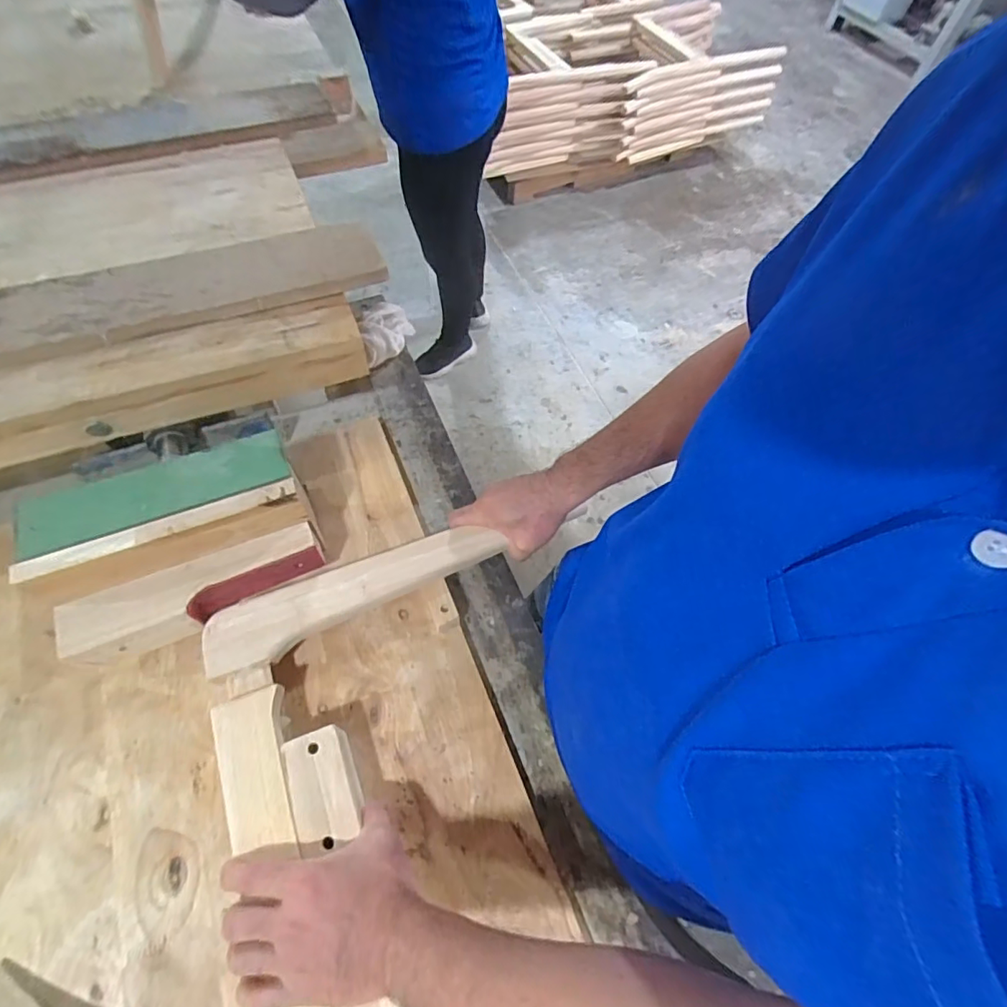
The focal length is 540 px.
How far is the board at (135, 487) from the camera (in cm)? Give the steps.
Edge pixels: (14, 533), (283, 451)
Real span: about 27.7 cm
Apparent span = sqrt((283 - 14)^2 + (533 - 451)^2) = 281 px
Depth = focal length * real span / apparent span = 540 * 27.7 / 281 = 53.2 cm
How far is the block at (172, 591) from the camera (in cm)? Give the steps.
Edge pixels: (55, 640), (320, 549)
Real span: about 28.5 cm
Apparent span = sqrt((320 - 55)^2 + (640 - 549)^2) = 280 px
Depth = focal length * real span / apparent span = 540 * 28.5 / 280 = 55.0 cm
